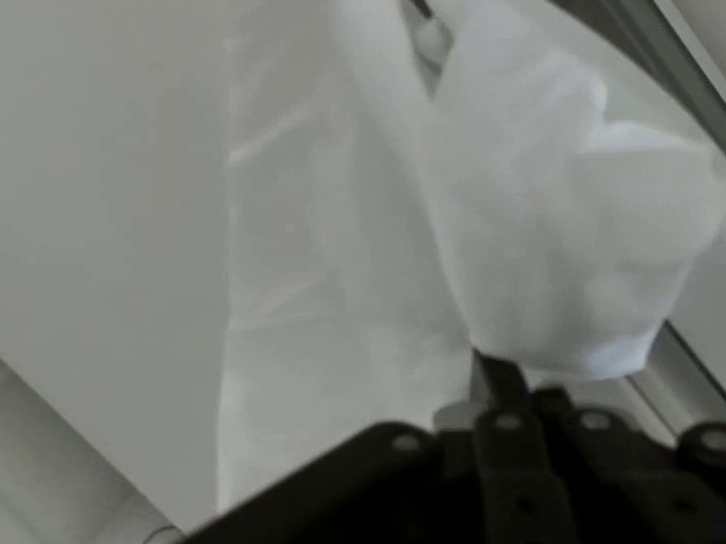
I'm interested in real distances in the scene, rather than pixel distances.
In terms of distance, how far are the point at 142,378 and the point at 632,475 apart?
0.640 ft

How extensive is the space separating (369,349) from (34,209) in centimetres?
12.0

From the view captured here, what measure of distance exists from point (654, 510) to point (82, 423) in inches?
9.90

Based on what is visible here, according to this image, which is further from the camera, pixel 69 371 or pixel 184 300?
pixel 69 371

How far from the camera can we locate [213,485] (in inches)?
11.12

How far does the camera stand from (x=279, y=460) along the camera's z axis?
7.36 inches

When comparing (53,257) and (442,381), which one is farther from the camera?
(53,257)

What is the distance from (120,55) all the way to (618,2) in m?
0.176

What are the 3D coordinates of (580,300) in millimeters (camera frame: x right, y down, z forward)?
(43, 6, 146)

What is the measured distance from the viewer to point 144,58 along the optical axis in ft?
0.581

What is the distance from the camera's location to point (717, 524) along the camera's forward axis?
0.091 metres

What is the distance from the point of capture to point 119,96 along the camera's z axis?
0.617ft

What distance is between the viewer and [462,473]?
0.395 ft

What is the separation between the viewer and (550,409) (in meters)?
0.132

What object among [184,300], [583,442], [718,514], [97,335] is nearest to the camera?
[718,514]

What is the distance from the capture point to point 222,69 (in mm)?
169

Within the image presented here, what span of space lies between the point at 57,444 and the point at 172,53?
21.1cm

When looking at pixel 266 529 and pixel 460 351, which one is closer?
pixel 266 529

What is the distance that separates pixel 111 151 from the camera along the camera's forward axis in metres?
0.201

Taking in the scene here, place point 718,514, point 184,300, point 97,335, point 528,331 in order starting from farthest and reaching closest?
point 97,335
point 184,300
point 528,331
point 718,514

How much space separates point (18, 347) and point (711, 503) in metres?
0.251

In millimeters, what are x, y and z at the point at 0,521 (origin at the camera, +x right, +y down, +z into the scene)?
(-145, 100, 295)

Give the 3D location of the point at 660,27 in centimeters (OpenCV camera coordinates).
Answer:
(10.6, -8.7, 26.6)
